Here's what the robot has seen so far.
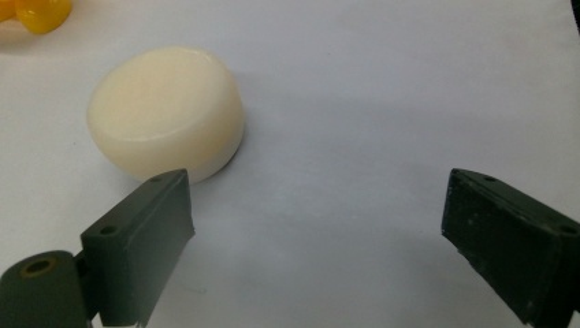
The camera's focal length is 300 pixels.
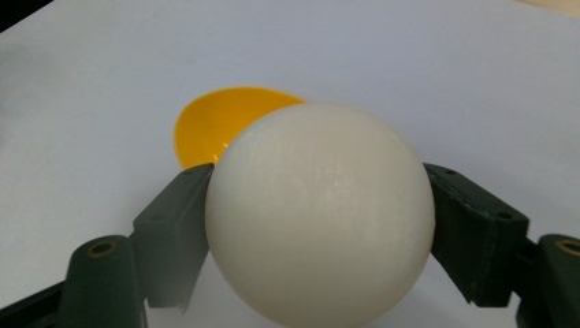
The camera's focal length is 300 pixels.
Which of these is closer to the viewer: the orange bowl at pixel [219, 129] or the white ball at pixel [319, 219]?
the white ball

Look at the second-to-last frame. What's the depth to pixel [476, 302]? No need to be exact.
107 millimeters

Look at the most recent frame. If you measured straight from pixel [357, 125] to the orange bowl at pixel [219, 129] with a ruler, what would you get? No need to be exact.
126 millimeters

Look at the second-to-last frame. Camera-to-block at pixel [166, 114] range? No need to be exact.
121 millimeters

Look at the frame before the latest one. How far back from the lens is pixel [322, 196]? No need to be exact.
134 millimeters

